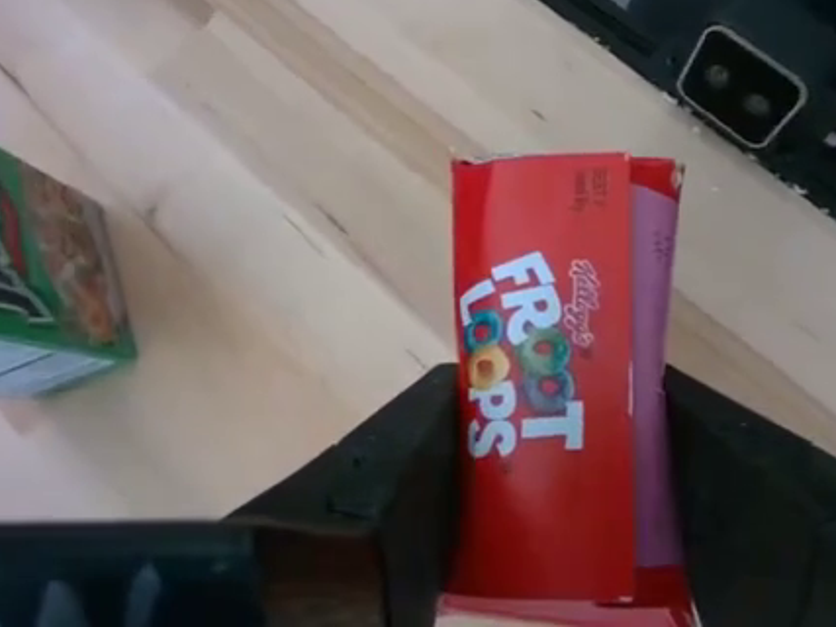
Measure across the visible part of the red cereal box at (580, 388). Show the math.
True size ≈ 2.7 cm
Endpoints: (463, 388), (658, 388)
Size in pixels = 658 − 463 = 195 px
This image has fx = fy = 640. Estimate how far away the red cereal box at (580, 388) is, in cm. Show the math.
Depth = focal length × true size / size in pixels = 640 × 2.7 / 195 = 8.9 cm
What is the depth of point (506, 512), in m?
0.08
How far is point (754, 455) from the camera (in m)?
0.07
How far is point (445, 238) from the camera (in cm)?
25.6
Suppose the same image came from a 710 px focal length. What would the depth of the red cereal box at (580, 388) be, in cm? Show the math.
Depth = focal length × true size / size in pixels = 710 × 2.7 / 195 = 9.8 cm
